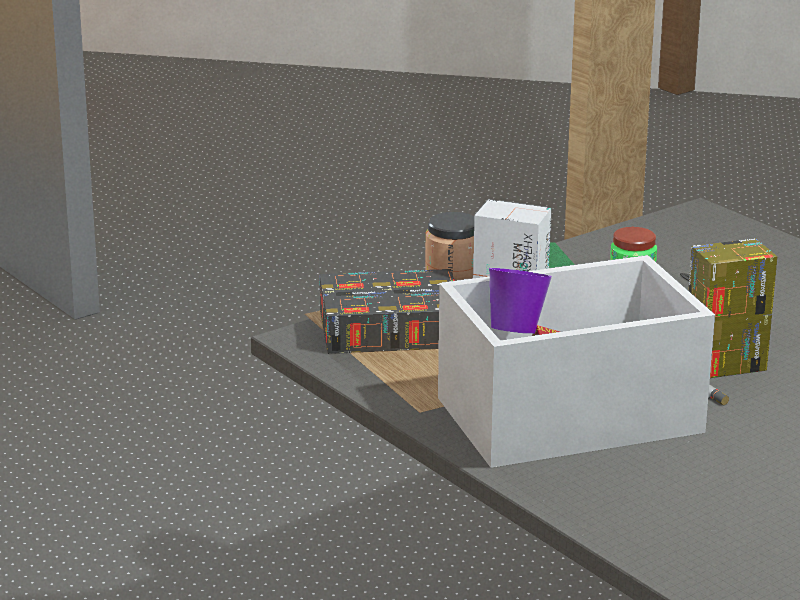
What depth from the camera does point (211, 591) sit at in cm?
349.5

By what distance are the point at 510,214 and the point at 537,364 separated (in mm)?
416

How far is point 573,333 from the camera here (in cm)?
243.0

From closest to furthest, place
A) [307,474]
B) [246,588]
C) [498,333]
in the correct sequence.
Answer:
[498,333] < [246,588] < [307,474]

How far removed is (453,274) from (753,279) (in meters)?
0.466

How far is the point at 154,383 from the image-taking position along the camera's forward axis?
166.75 inches

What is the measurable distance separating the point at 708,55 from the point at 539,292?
364.5 cm

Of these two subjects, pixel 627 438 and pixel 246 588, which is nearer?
pixel 627 438

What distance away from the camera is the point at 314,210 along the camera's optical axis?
202.69 inches

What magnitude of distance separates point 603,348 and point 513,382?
0.405ft

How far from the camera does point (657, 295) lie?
8.559 ft

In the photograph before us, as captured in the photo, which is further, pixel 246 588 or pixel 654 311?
pixel 246 588

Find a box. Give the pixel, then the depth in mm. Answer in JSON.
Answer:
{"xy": [736, 302], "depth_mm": 2656}

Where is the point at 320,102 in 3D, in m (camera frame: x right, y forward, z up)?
(-0.242, 5.944, 0.601)

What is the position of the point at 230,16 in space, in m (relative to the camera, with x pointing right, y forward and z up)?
(-0.543, 6.258, 0.908)

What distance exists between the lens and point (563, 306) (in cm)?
262.8

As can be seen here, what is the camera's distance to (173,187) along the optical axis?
529.4cm

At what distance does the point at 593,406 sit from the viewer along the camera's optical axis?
8.131 feet
